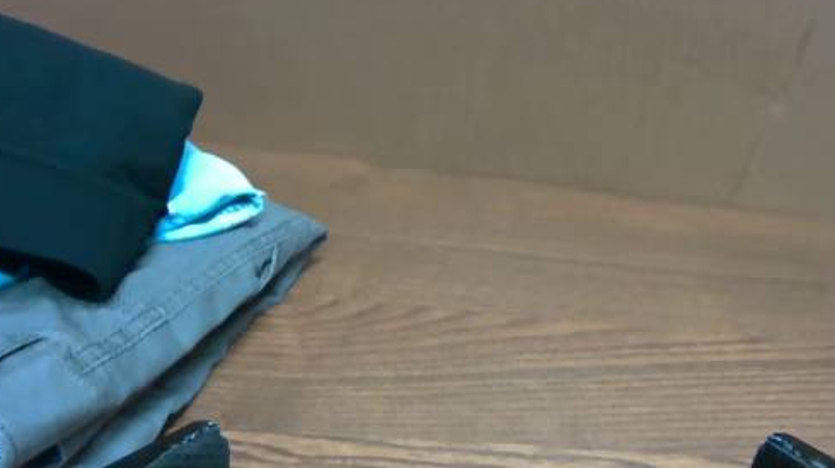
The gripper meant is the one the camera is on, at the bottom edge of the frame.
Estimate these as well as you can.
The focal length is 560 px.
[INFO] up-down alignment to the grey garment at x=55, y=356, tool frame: down by 5.7 cm
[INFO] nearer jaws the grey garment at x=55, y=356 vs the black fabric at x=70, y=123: the grey garment
